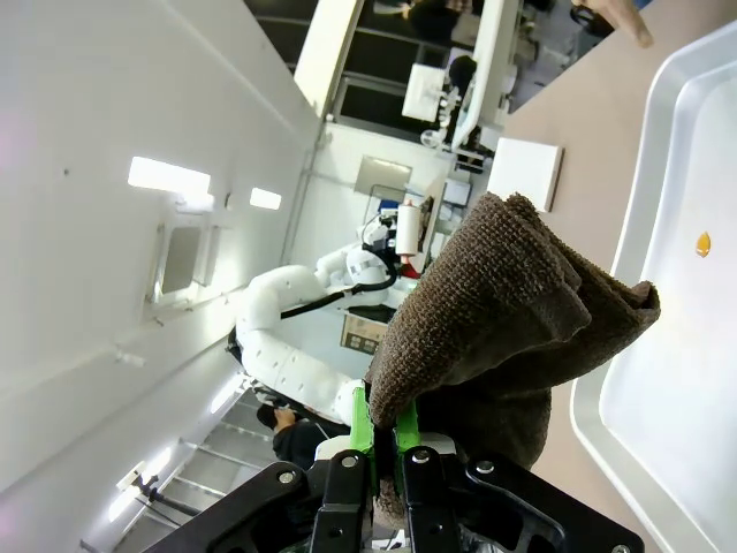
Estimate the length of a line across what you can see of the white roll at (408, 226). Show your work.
Actual span ≈ 10.7 cm
Endpoints: (406, 255), (410, 205)
Span in the image = √((410 - 406)² + (255 - 205)²) = 50 px
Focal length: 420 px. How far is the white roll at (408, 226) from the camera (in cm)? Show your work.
Distance = focal length × actual span / span in the image = 420 × 10.7 / 50 = 89.9 cm
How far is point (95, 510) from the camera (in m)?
2.22
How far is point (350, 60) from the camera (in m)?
5.74
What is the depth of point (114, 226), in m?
2.17
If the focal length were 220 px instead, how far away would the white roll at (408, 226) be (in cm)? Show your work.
Distance = focal length × actual span / span in the image = 220 × 10.7 / 50 = 47.1 cm
